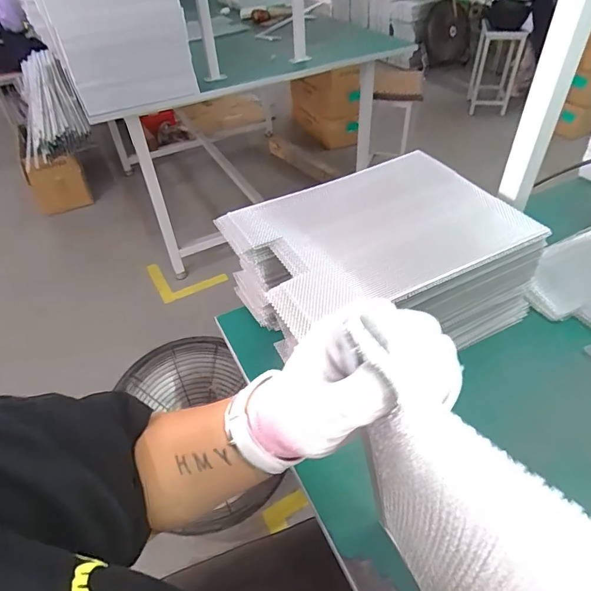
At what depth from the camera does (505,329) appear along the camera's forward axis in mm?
614

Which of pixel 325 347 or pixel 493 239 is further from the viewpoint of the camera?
pixel 493 239

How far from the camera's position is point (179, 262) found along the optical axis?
1853mm

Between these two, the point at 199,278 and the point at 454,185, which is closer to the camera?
the point at 454,185

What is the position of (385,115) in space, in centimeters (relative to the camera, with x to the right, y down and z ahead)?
(37.4, -75.0, 181.3)

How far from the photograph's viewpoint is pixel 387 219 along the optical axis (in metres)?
0.603

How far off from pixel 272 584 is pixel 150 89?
1188 mm

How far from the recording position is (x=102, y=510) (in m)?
0.284

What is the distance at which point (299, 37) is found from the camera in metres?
1.487

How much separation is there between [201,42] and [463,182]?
4.942ft

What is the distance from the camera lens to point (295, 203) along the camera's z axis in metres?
0.618

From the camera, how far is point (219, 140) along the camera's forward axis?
102.98 inches

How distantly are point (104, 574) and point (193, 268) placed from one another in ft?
5.272

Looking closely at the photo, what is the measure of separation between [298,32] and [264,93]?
35.59 inches

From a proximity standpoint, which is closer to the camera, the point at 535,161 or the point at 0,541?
the point at 0,541

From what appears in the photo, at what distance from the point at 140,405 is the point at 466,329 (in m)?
0.419

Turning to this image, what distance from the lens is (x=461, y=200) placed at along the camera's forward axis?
1.921 ft

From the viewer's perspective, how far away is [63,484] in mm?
268

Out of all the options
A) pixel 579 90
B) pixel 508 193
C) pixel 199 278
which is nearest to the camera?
pixel 508 193

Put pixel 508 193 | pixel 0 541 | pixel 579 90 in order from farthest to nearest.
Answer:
pixel 579 90 > pixel 508 193 > pixel 0 541

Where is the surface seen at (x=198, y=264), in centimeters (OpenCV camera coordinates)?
(-40.3, -13.0, 179.7)

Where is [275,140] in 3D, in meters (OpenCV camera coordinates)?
(-0.126, -0.993, 2.785)

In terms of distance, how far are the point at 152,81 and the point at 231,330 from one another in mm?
843
